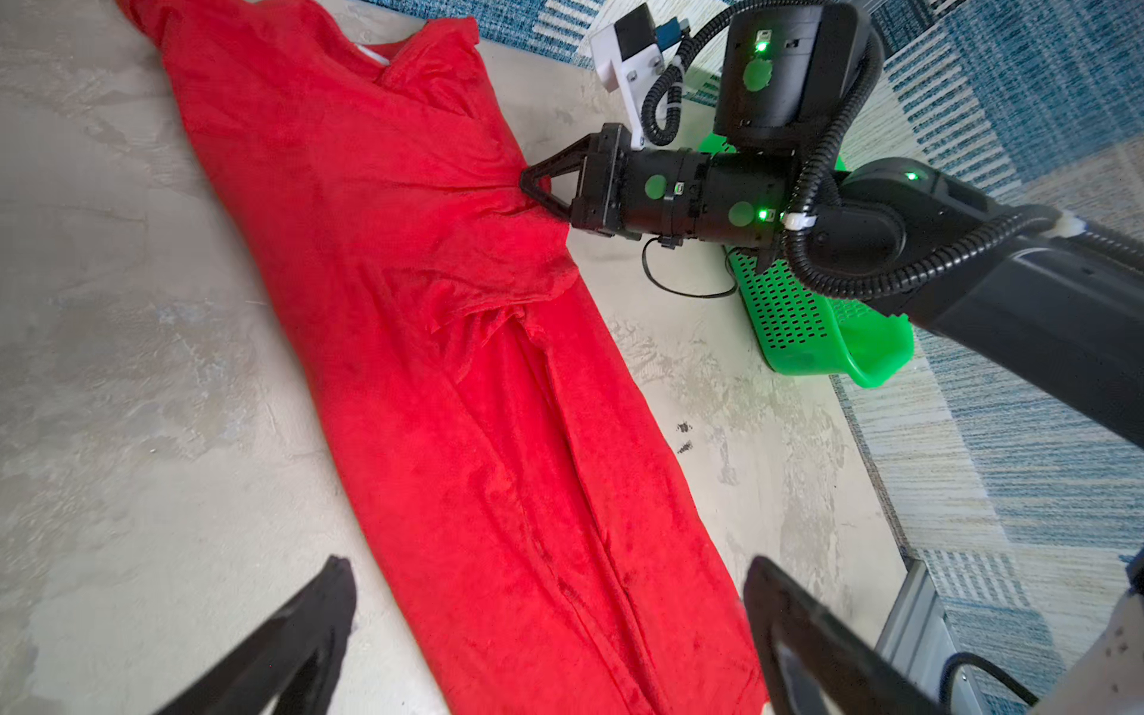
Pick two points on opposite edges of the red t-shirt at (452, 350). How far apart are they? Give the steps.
True size ≈ 22.0 cm
Endpoints: (317, 413), (587, 288)
Apparent size = sqrt((587 - 317)^2 + (413 - 288)^2) = 298 px
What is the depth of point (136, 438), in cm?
18.5
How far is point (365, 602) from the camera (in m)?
0.215
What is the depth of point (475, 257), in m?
0.304
